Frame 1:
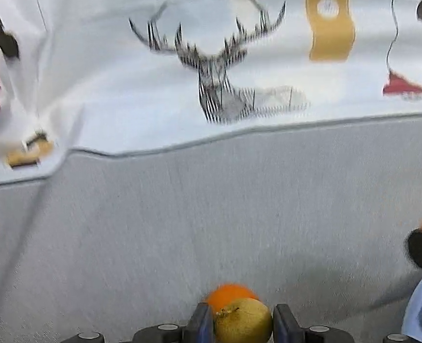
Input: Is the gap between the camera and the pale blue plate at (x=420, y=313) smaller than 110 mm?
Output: No
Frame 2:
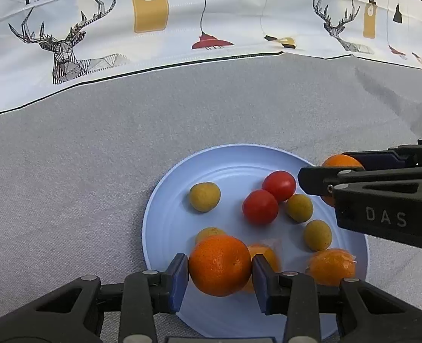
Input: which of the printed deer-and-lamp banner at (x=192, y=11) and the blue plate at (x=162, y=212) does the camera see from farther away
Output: The printed deer-and-lamp banner
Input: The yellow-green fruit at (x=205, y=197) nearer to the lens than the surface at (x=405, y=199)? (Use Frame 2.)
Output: No
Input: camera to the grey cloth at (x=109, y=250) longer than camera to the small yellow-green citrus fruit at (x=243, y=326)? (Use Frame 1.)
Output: Yes
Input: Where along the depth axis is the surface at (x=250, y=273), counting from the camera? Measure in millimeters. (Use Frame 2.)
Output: ~143 mm
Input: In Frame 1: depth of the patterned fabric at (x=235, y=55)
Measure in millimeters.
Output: ~435 mm
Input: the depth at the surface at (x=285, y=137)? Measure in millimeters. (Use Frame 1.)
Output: ~371 mm
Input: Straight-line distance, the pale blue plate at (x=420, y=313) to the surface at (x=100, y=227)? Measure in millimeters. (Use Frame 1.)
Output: ~264 mm
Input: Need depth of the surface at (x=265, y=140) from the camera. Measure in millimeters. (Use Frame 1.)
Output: ~368 mm
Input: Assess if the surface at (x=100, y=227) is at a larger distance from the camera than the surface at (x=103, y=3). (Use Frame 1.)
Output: No
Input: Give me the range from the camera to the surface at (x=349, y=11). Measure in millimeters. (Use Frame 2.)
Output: ~600 mm
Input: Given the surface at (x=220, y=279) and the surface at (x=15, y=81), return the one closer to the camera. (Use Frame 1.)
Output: The surface at (x=220, y=279)
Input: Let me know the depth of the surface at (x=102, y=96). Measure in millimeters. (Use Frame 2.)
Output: ~352 mm
